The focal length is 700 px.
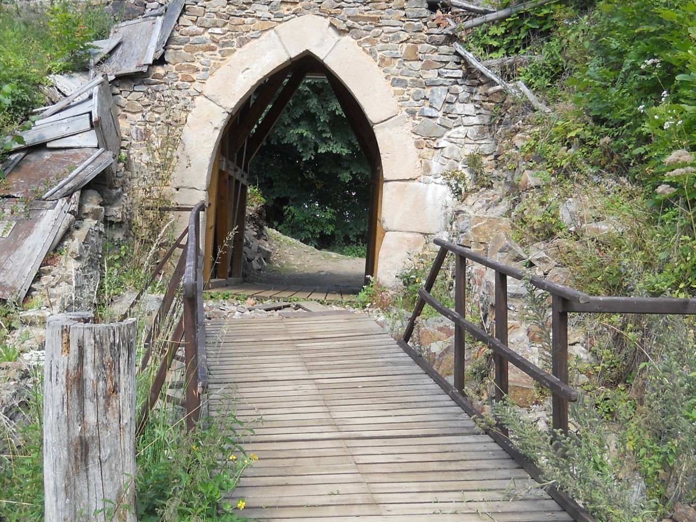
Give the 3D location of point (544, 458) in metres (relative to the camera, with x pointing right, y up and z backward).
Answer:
(0.75, -0.75, -2.72)

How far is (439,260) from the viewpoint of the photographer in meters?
4.52

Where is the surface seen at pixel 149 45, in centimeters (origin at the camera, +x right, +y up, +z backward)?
(-193, 210, -674)

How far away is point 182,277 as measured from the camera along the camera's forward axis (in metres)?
3.41

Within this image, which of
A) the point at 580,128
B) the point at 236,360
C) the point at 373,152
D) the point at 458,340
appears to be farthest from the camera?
the point at 373,152

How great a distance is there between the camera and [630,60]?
16.8 feet

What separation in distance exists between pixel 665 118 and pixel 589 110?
139 centimetres

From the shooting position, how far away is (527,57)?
679 centimetres

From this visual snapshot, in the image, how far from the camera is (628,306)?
8.82ft

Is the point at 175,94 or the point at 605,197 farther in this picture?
the point at 175,94

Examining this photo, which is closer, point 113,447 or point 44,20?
point 113,447

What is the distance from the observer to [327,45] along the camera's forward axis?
688 cm

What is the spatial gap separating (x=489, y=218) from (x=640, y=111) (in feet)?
5.06

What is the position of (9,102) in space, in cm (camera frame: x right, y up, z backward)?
(-280, 131, -566)

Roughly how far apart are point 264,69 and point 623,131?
3.38m

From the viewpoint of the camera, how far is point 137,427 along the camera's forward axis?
2609 mm

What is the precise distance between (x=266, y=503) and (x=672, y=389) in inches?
65.7

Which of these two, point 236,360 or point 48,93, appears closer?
point 236,360

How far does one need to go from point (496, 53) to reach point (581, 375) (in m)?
3.87

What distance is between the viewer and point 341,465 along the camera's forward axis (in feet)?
10.5

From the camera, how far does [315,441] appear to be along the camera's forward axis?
3463 mm

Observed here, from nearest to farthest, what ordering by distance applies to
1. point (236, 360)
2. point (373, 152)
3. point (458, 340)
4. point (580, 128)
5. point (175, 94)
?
point (458, 340)
point (236, 360)
point (580, 128)
point (175, 94)
point (373, 152)

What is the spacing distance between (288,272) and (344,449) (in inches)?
321
